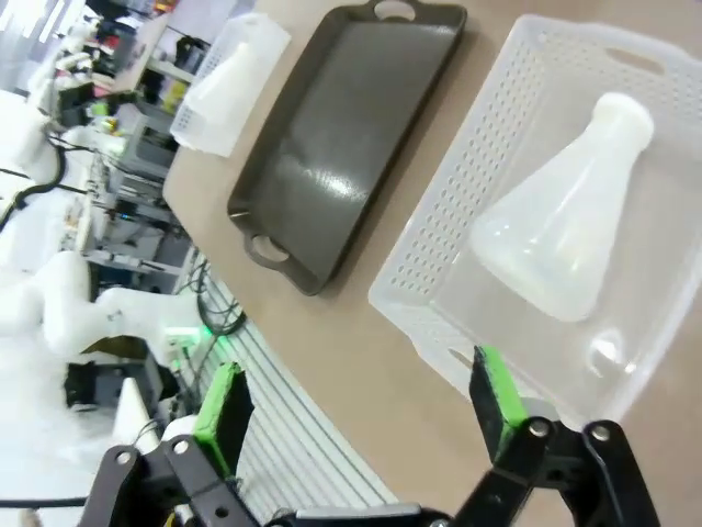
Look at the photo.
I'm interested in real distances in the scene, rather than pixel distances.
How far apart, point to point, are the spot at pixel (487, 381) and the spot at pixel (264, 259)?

43.5 centimeters

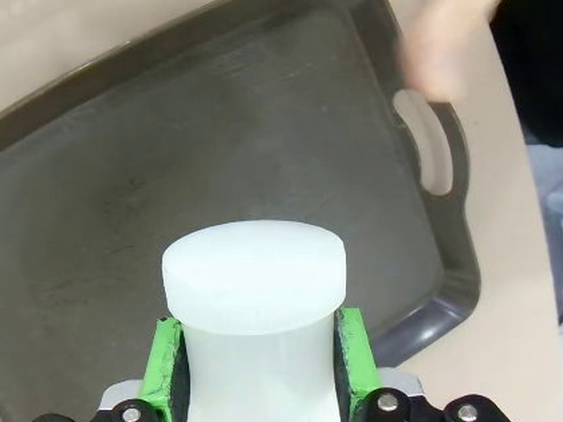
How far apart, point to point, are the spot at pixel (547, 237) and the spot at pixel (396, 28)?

161.0 centimeters

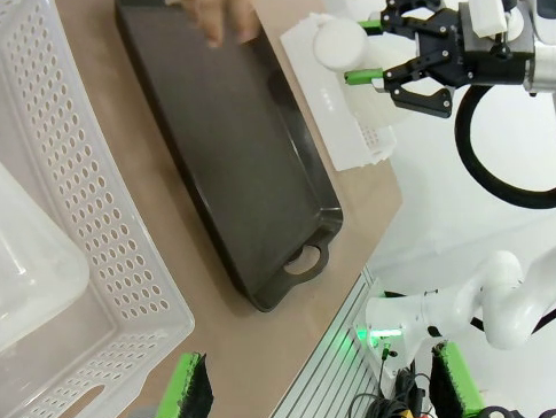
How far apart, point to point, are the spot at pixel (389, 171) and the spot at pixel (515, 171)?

91.0 centimeters

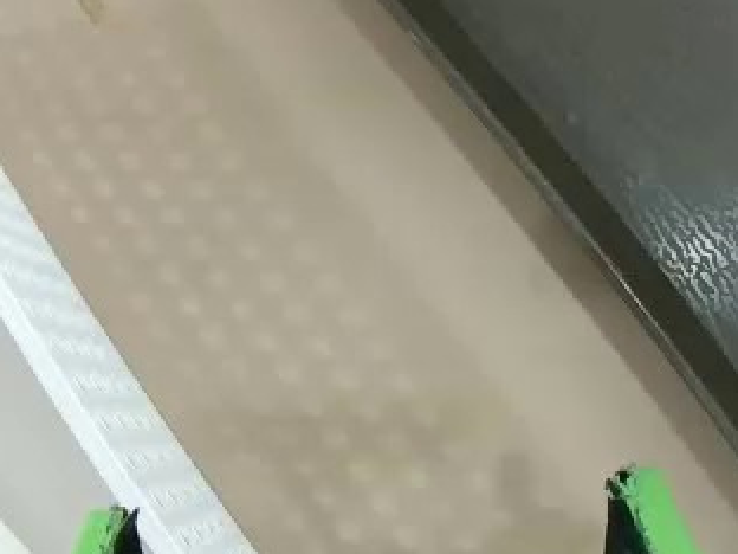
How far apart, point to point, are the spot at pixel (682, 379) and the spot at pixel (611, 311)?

3.0 centimeters

